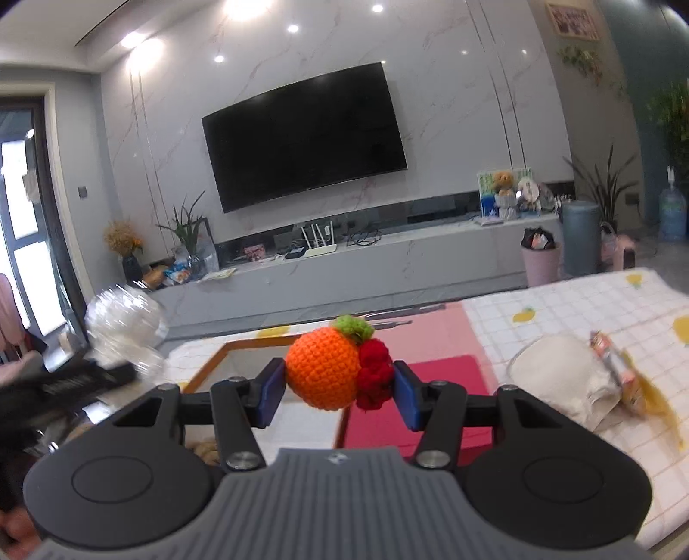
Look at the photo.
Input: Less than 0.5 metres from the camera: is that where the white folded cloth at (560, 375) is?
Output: Yes
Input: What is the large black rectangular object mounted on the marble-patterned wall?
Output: It is a flat-screen television.
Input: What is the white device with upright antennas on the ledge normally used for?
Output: It is normally used to provide a wireless internet connection.
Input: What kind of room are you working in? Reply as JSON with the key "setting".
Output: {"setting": "living room"}
